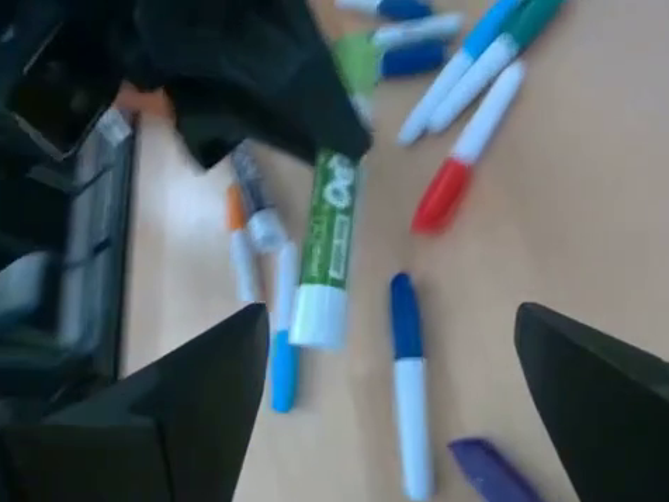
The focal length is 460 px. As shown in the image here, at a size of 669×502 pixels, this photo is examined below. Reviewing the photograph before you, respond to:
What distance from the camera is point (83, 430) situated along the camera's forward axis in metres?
0.045

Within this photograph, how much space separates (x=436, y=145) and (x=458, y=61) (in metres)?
0.042

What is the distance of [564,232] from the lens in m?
0.171

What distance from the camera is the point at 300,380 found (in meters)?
0.227

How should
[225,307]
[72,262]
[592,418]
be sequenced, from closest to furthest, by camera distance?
[592,418], [225,307], [72,262]

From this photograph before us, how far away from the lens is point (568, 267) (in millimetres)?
166

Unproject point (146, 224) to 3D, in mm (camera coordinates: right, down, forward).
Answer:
(-152, -22, 378)

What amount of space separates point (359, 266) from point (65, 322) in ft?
0.967

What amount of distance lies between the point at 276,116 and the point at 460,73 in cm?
9.8

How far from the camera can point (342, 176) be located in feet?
0.512

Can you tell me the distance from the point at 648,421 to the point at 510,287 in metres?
0.116

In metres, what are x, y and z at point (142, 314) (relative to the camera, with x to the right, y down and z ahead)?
(-0.139, 0.046, 0.338)

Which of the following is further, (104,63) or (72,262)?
(72,262)

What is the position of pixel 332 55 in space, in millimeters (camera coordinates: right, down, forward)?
(-1, -68, 158)

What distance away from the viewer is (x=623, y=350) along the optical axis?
7.7 cm

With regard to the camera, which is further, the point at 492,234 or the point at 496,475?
the point at 492,234

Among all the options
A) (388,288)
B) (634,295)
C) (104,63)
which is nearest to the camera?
(634,295)

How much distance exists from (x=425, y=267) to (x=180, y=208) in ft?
0.722

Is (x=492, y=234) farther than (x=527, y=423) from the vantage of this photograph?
Yes

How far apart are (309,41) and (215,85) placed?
5.0 centimetres

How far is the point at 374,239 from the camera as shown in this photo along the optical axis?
227mm

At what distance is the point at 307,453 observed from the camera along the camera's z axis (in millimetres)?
211

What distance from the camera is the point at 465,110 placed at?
217 millimetres
